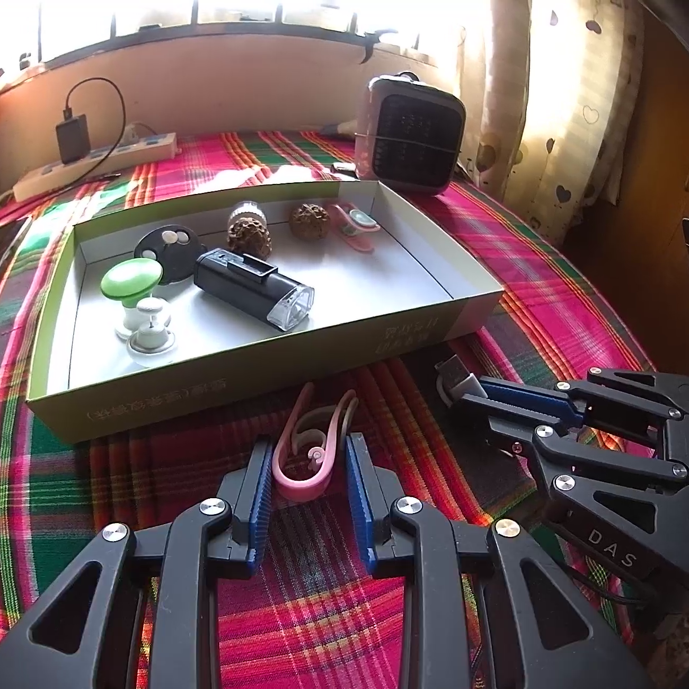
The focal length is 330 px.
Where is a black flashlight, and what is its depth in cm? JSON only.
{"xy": [251, 286], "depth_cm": 16.0}
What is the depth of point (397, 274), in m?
0.214
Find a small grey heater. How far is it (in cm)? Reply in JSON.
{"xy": [410, 138], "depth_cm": 26.8}
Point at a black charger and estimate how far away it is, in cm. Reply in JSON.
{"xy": [72, 138], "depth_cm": 27.7}
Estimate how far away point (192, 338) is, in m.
0.160
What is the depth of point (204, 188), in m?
0.280
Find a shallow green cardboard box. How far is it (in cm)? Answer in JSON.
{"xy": [256, 366], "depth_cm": 12.6}
